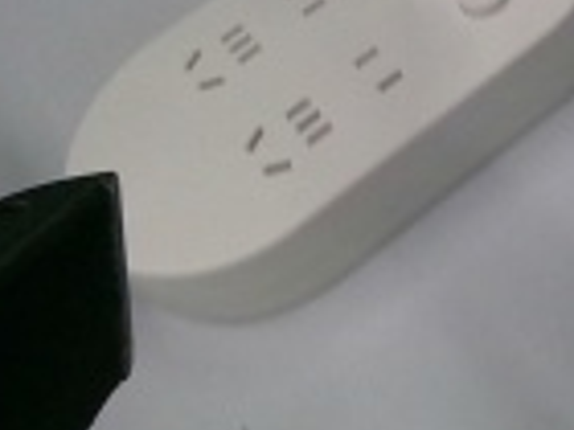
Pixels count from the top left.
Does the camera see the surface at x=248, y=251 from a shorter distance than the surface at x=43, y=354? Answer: no
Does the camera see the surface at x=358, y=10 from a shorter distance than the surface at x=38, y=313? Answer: no
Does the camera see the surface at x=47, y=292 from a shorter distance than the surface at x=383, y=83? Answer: yes
